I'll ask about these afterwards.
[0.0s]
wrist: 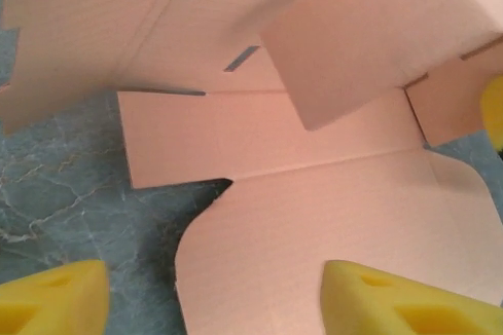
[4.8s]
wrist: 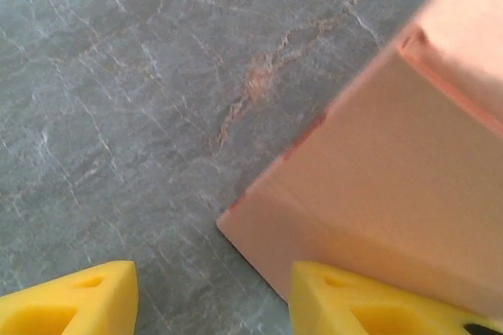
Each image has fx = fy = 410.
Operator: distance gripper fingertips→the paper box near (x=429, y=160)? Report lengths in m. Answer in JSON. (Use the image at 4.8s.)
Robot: {"answer_m": 0.057}
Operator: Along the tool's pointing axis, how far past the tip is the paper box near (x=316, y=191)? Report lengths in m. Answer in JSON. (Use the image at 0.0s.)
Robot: {"answer_m": 0.091}
